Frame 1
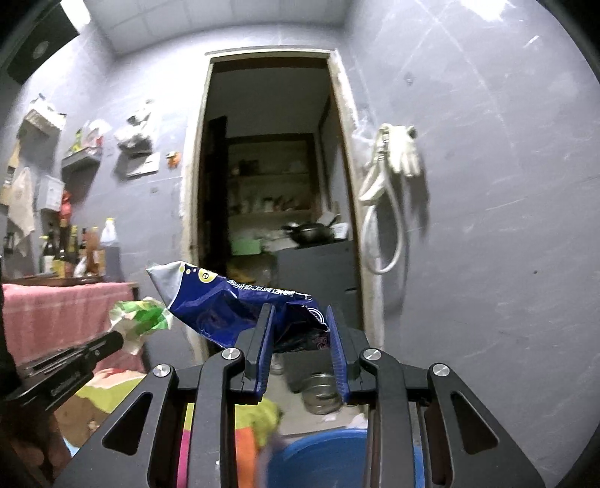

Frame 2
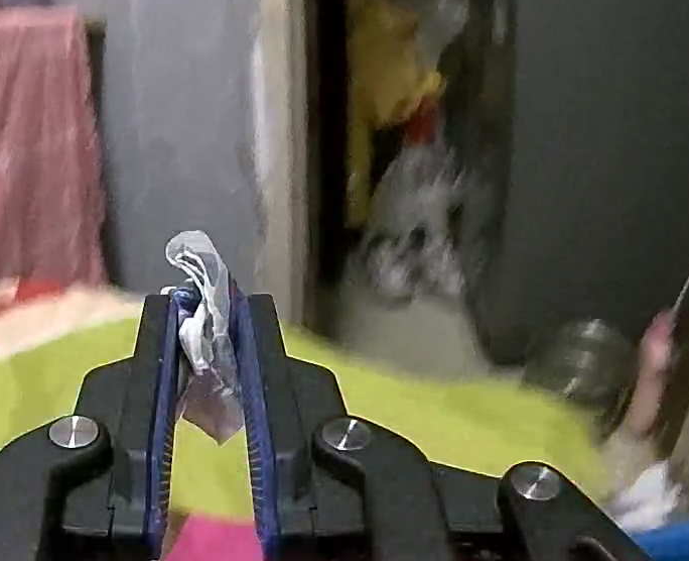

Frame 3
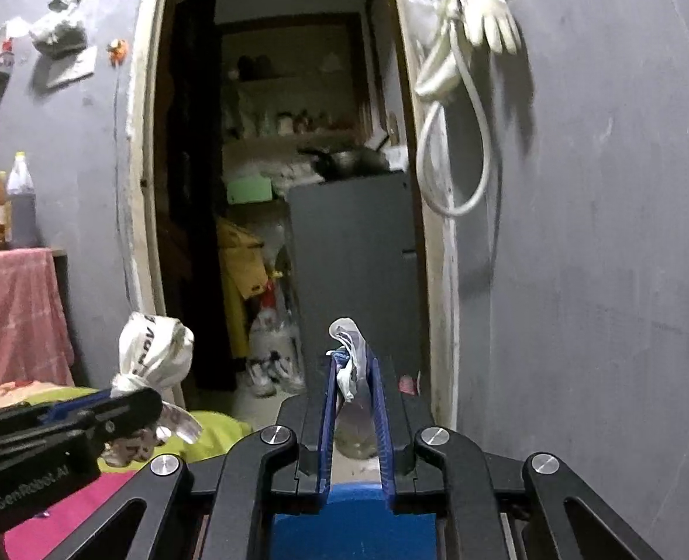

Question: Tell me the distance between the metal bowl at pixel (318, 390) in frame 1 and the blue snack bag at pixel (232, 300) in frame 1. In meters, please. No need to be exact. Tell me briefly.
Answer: Straight line: 1.12 m.

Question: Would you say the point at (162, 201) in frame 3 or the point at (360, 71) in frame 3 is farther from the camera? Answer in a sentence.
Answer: The point at (360, 71) in frame 3 sits farther back.

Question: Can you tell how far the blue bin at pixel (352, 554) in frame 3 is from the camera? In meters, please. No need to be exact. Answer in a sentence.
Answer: The depth is 0.37 m.

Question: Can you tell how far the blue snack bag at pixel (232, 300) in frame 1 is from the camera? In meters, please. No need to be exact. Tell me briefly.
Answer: Maybe 0.14 m.

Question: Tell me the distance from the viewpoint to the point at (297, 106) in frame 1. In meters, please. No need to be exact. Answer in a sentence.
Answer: Its depth is about 1.72 m.

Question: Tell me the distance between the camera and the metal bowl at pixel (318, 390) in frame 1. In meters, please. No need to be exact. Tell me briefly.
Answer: About 1.02 m.

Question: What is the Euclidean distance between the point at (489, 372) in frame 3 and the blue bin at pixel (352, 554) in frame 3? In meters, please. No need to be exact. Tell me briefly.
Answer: About 0.63 m apart.

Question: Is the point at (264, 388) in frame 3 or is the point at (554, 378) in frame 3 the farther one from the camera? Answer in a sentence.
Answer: It would be the point at (264, 388) in frame 3.

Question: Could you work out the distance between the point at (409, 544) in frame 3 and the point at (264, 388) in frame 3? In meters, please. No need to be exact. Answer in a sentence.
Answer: I get 1.27 m.

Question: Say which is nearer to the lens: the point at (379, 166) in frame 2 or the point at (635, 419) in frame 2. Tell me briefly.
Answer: Closer: the point at (635, 419) in frame 2

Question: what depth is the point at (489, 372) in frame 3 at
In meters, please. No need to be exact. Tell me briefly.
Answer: About 0.87 m from the camera.

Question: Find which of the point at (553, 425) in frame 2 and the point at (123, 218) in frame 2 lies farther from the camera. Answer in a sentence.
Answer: The point at (123, 218) in frame 2 lies farther out.

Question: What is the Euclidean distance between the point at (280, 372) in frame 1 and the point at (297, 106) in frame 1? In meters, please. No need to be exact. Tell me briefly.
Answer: Somewhere around 2.11 m.

